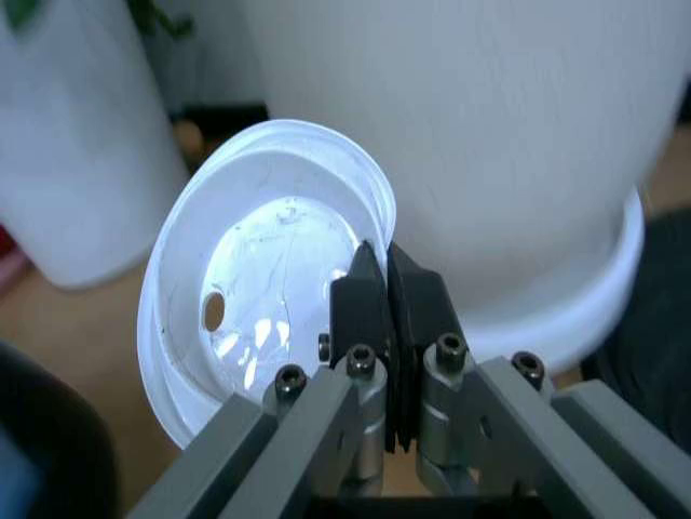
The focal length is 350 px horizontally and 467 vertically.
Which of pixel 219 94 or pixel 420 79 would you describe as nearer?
pixel 420 79

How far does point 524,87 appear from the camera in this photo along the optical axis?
22.8 cm

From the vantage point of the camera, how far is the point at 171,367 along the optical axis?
15.0 centimetres

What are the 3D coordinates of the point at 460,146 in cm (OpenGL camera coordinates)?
(8.5, 6.4, -25.3)

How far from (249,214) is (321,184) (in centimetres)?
3.8

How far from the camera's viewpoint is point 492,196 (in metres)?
0.267

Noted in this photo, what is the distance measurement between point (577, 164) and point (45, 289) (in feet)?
3.428

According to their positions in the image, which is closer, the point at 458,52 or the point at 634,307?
the point at 458,52

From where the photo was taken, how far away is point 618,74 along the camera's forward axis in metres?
0.229

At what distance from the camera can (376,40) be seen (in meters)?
0.239

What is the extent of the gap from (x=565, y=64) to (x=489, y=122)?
50mm

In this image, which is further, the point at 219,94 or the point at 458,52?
the point at 219,94

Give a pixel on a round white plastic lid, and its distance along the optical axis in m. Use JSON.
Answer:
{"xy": [265, 308], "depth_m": 0.162}

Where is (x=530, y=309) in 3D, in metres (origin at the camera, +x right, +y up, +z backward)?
(0.180, -0.033, -0.336)

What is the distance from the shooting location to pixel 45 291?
0.812 metres

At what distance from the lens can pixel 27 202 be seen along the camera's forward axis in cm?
65.6

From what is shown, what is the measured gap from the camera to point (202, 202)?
161 millimetres

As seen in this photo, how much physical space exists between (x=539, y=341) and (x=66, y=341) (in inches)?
32.44
